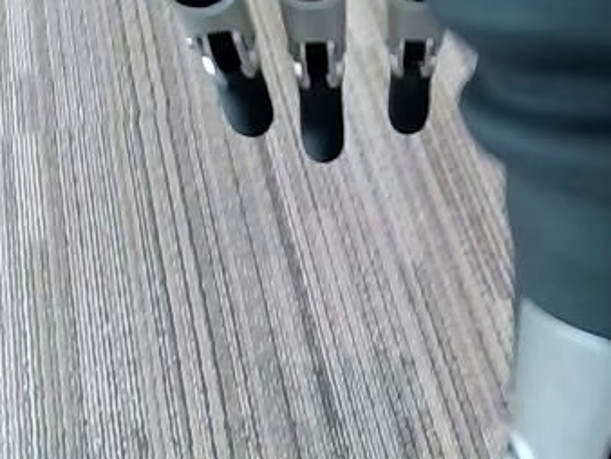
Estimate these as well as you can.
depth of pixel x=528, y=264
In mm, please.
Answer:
Its depth is about 59 mm.
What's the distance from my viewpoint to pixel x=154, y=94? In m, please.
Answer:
I'd say 0.547 m.
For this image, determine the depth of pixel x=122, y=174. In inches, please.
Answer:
About 20.1 in.
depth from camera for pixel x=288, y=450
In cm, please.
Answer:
About 40.6 cm from the camera.
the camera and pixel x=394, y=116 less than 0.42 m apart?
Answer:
Yes
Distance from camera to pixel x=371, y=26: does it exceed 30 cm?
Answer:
Yes
